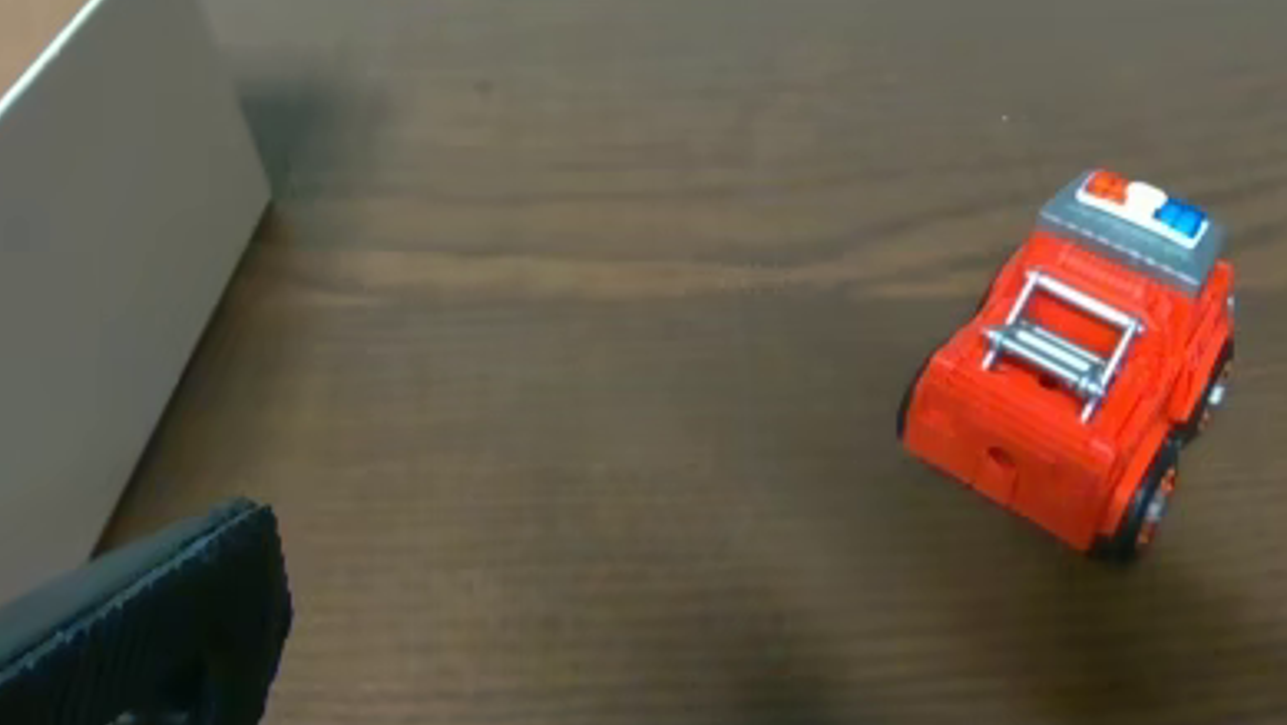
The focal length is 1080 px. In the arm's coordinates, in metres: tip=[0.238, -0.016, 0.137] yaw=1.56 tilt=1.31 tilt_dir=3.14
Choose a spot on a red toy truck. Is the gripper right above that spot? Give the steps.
Red toy truck: pixel (1066, 392)
Where the gripper would land: below the picture
Gap right in the picture: about 0.059 m
Gap up in the picture: about 0.105 m
Picture right, in the arm's axes = (cos(yaw), sin(yaw)) = (cos(1.56), sin(1.56)) = (0.011, 1.000)
Picture up, in the arm's axes = (-sin(yaw), cos(yaw)) = (-1.000, 0.011)
Move = gap right * picture right + gap up * picture up = 0.059 * (0.011, 1.000) + 0.105 * (-1.000, 0.011) = (-0.104, 0.060) m
Target = tip + move = (0.238, -0.016) + (-0.104, 0.060) = (0.134, 0.044) m
Length of the move = sqrt((-0.104)^2 + 0.060^2) = 0.120 m
Lined up (within 0.02 m)? 0.120 >= 0.02, so no
